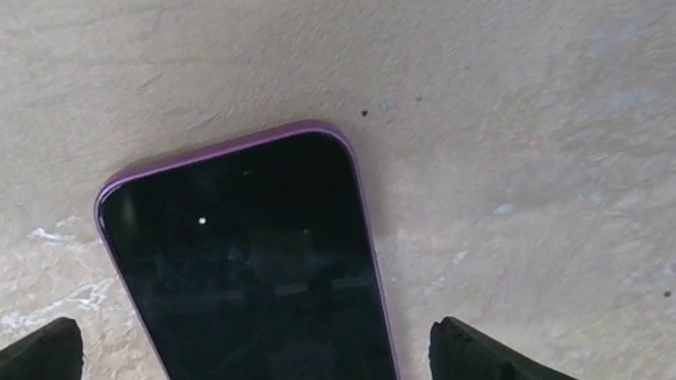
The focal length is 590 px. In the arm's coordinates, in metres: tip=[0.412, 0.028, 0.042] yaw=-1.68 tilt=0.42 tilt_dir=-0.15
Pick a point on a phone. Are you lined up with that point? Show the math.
Phone: at (232, 223)
Spot straight below the gripper: (255, 283)
Gap right in the picture ≈ -0.006 m
Gap up in the picture ≈ 0.019 m
Picture right, in the arm's axes = (cos(yaw), sin(yaw)) = (cos(-1.68), sin(-1.68)) = (-0.109, -0.994)
Picture up, in the arm's axes = (-sin(yaw), cos(yaw)) = (0.994, -0.109)
Move = gap right × picture right + gap up × picture up = -0.006 × (-0.109, -0.994) + 0.019 × (0.994, -0.109) = (0.020, 0.004) m
New position = tip + move = (0.412, 0.028) + (0.020, 0.004) = (0.432, 0.032) m
Distance to move = √(0.020² + 0.004²) = 0.02040 m
Lined up (within 0.02 m)? 0.02040 ≥ 0.02, so no
